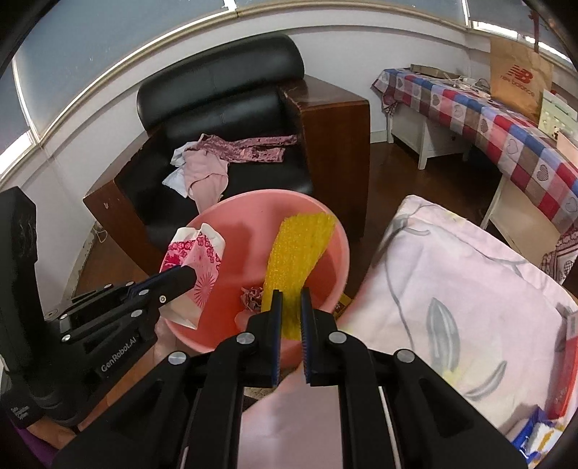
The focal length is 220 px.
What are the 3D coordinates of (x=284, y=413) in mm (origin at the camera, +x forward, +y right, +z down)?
(150, -5, 153)

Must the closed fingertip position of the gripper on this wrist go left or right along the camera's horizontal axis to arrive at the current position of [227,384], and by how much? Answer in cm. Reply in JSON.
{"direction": "left", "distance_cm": 2.0}

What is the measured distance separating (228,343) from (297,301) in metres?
0.05

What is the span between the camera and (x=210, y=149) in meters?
0.72

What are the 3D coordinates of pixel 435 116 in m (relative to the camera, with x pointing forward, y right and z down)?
(0.749, 0.674, -0.562)

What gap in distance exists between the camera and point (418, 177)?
1.04 meters

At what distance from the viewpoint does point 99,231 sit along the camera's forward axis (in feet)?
4.44

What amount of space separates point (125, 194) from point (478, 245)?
808 mm

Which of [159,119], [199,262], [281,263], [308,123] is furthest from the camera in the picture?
[159,119]

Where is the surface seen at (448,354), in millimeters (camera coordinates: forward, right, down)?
(153, 154, 114)

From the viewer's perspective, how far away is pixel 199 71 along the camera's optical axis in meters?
0.71

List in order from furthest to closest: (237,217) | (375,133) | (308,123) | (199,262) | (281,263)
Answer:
(375,133) → (308,123) → (237,217) → (199,262) → (281,263)

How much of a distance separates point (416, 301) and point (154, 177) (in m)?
0.86

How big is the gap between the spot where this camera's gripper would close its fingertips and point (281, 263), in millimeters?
22

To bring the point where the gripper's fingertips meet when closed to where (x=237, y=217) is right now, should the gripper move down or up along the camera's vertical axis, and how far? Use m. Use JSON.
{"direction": "up", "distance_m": 0.068}

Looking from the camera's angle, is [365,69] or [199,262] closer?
[199,262]

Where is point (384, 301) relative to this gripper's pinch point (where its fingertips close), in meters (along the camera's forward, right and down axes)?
(0.074, 0.095, 0.028)

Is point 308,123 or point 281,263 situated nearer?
point 281,263

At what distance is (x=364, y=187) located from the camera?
2.097ft

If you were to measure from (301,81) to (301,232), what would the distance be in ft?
2.86

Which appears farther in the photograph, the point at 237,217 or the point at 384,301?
the point at 237,217

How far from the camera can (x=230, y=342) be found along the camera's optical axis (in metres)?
0.07

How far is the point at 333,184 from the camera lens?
2.032ft

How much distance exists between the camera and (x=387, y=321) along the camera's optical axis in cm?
19.0

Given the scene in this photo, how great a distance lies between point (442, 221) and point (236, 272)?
1.095 feet

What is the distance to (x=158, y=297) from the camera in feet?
0.39

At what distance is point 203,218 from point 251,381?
27.0 cm
